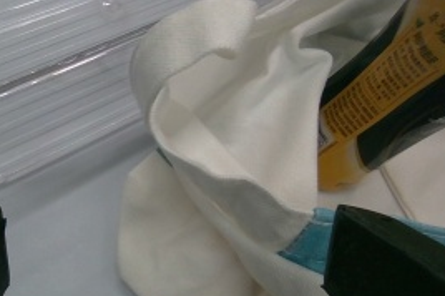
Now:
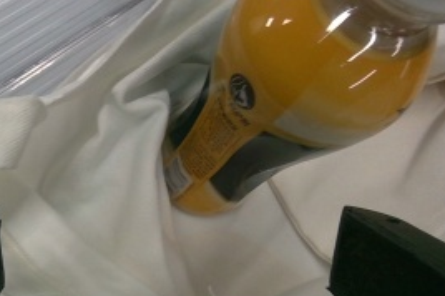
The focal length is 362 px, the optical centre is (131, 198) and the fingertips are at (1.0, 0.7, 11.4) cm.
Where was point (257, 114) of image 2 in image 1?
out of view
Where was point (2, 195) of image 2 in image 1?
[171, 113]
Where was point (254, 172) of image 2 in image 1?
[421, 122]
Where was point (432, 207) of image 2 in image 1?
out of view
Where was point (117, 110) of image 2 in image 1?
[285, 54]
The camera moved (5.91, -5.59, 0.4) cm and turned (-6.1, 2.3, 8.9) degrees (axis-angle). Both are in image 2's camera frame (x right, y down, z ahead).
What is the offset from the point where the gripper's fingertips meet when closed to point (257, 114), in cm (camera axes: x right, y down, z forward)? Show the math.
Match in image 1: out of view, so can't triangulate
Depth by eye ≈ 11.0 cm
Right of the camera = (x − centre x) × depth ÷ focal length = (257 − 131) × 11.0 ÷ 362 = 3.8 cm
Down from the camera = (y − centre y) × depth ÷ focal length = (114 − 198) × 11.0 ÷ 362 = -2.6 cm
From the fingertips = (right, down, depth) − fingertips = (3.8, -2.6, 11.0) − (1.0, 0.7, 11.4) = (2.8, -3.3, -0.4) cm
Would closing now pinch that exact spot? no
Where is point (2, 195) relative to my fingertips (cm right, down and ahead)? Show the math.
Match in image 1: (171, 113)
Lens distortion: small
Without the rotation = (171, 113) rotated by (6.1, -2.3, -8.9) degrees = (140, 67)
Disparity in x = 140 − 2 = 138 px
Pixels from centre = 140 − 131 = 9 px
Depth = (focal length × move right − pixels from centre × move ahead) ÷ disparity = (362 × 5.91 − 9 × 0.4) ÷ 138 = (2139.42 − 3.6) ÷ 138 = 2135.82 ÷ 138 = 15.5 cm
Right of the camera = (x − centre x) × depth ÷ focal length = (2 − 131) × 15.5 ÷ 362 = -5.5 cm
Down from the camera = (y − centre y) × depth ÷ focal length = (195 − 198) × 15.5 ÷ 362 = -0.1 cm
From the fingertips = (right, down, depth) − fingertips = (-5.5, -0.1, 15.5) − (1.0, 0.7, 11.4) = (-6.5, -0.8, 4.1) cm
Would closing now pinch that exact spot? no
